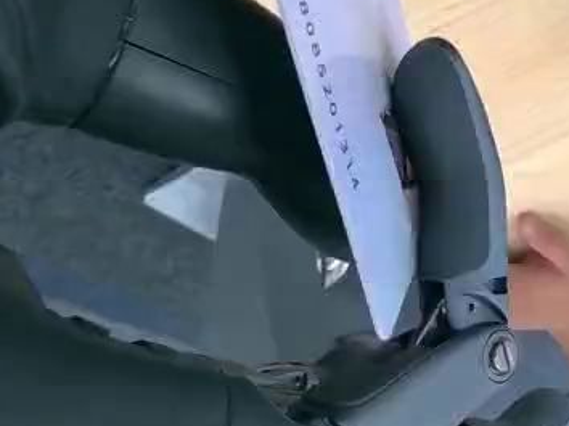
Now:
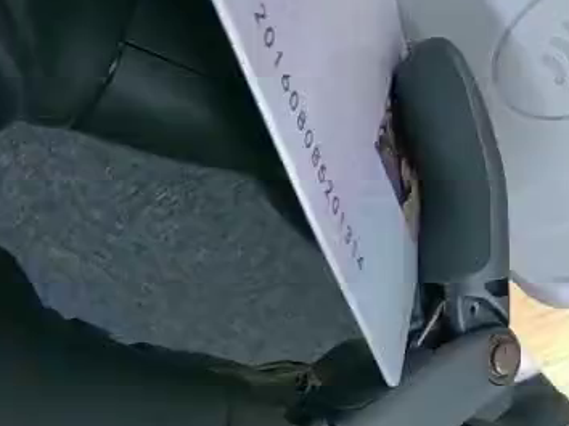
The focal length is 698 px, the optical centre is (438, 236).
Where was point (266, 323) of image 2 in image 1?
[33, 169]
